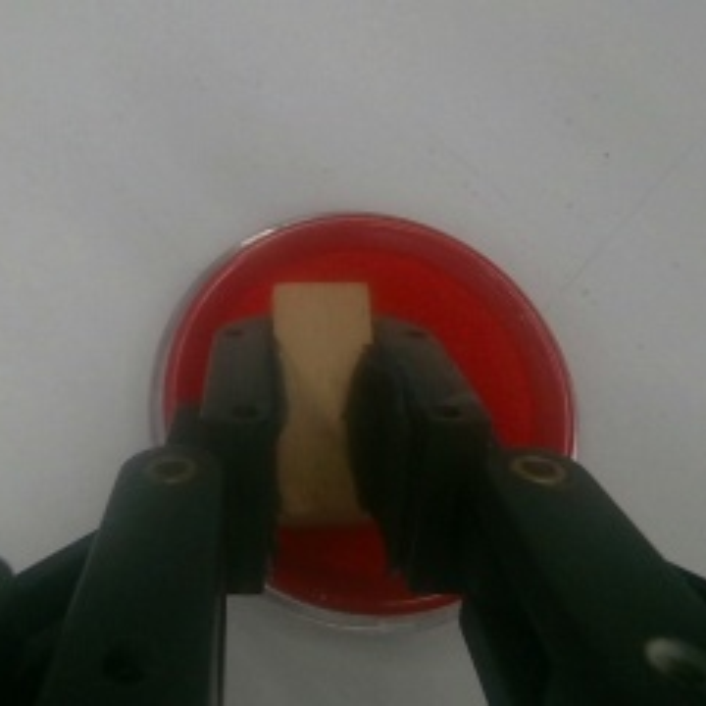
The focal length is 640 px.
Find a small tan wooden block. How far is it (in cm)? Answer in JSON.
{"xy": [322, 316], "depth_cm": 9.5}
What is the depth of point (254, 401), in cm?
7.8
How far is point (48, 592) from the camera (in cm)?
6.5
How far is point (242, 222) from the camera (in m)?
0.15
